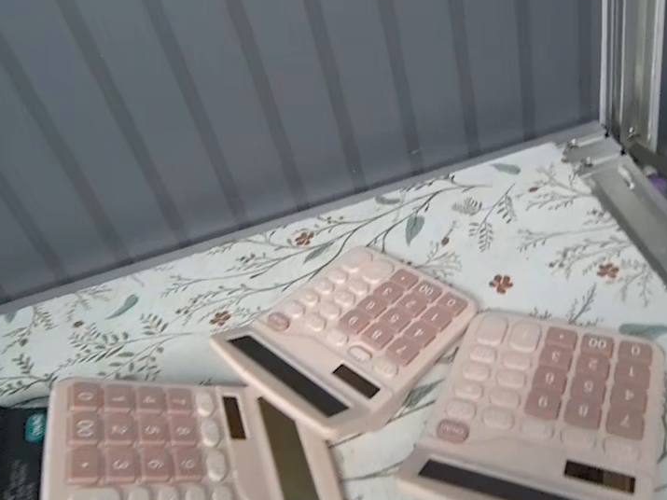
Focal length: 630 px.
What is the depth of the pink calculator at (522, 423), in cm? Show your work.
Real size ≈ 12.3 cm
Opposite edges: (437, 403), (658, 455)
Size in pixels = sqrt((658 - 437)^2 + (455 - 403)^2) = 227 px
Distance = focal length * real size / size in pixels = 630 * 12.3 / 227 = 34.1 cm
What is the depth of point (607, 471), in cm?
32.4
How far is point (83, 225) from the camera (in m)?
0.537
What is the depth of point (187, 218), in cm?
55.4
